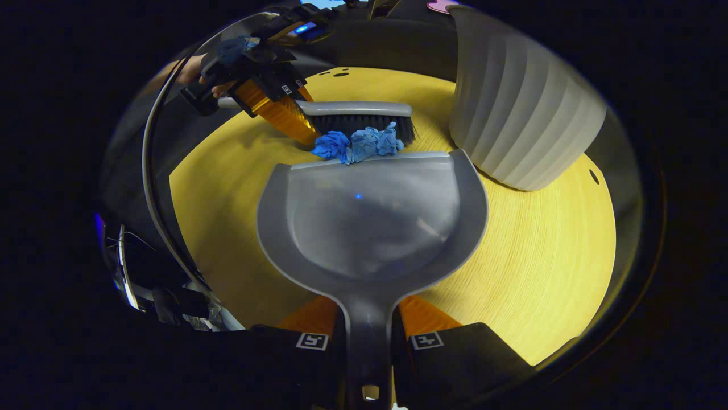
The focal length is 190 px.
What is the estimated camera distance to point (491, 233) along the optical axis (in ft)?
0.493

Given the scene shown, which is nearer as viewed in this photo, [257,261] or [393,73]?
[257,261]

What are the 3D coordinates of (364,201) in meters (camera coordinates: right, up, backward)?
(-0.001, 0.008, -0.173)

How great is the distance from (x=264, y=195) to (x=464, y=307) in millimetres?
219

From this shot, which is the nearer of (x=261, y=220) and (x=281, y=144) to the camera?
(x=261, y=220)

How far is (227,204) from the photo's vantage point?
20.0 cm

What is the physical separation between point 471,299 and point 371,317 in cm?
9.5

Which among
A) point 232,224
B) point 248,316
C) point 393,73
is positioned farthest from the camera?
point 393,73

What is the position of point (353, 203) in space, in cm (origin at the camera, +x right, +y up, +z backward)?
(-1.1, 0.7, -17.4)

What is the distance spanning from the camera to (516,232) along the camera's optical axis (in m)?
0.146

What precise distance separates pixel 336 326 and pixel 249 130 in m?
0.407

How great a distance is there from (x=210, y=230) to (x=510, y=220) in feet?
1.231

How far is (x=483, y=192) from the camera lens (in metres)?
0.133

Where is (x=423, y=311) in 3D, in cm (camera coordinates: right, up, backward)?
(3.7, -7.3, -9.4)

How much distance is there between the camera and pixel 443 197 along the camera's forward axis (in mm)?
164

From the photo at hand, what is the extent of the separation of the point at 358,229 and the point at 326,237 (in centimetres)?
3.0

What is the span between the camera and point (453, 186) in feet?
0.545

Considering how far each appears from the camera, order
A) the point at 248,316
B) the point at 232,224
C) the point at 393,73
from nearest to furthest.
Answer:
the point at 248,316 → the point at 232,224 → the point at 393,73

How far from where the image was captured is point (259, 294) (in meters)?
0.141

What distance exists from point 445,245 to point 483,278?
5.5 cm

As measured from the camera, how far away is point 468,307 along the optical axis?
4.68 inches

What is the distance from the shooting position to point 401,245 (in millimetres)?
153
